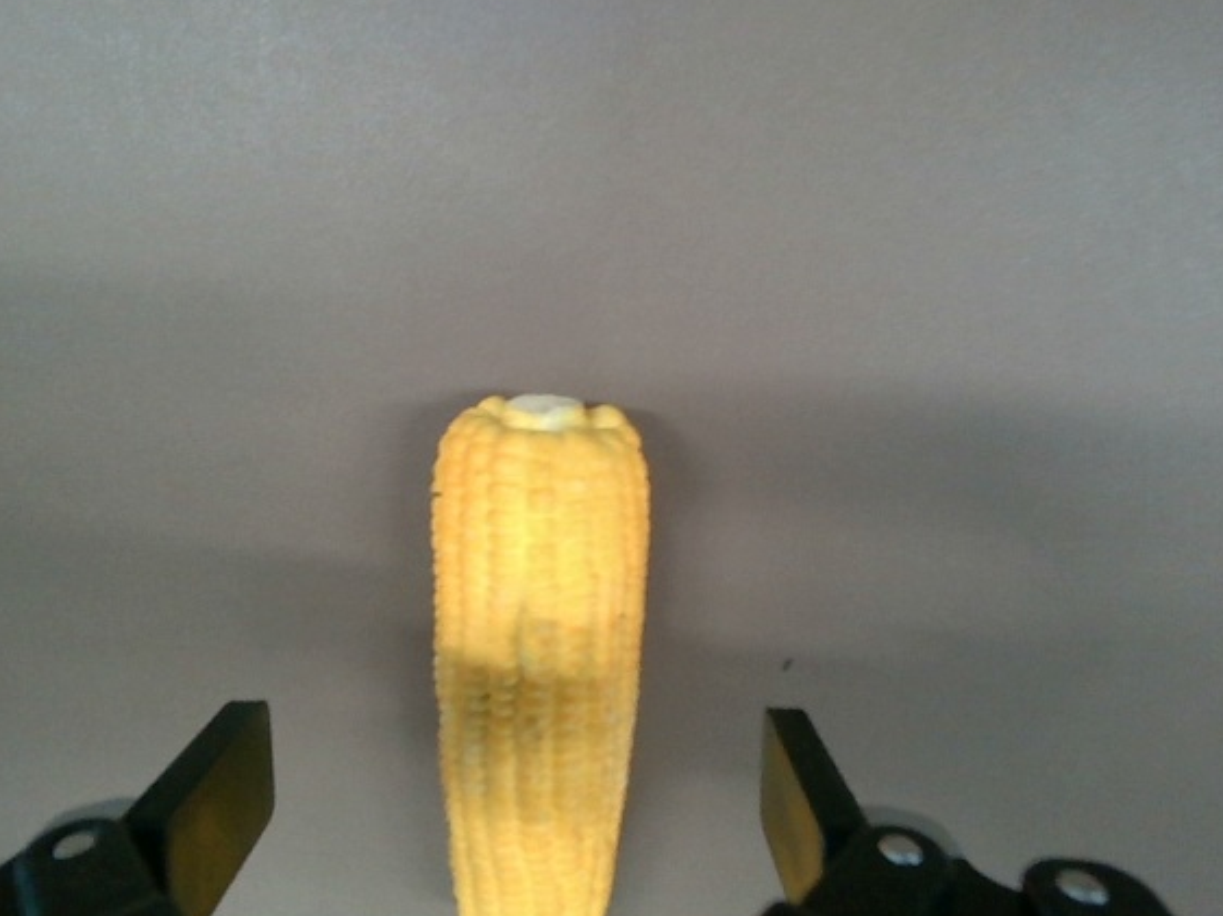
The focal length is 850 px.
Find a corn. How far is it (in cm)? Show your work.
Pixel: (538, 531)
Opposite edges: (436, 667), (638, 667)
Size in pixels = 638 - 436 = 202 px
Real size ~ 4.7 cm
Depth = focal length * real size / size in pixels = 850 * 4.7 / 202 = 19.8 cm
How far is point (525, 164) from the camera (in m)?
0.208
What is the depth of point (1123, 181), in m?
0.203
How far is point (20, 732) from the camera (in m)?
0.248
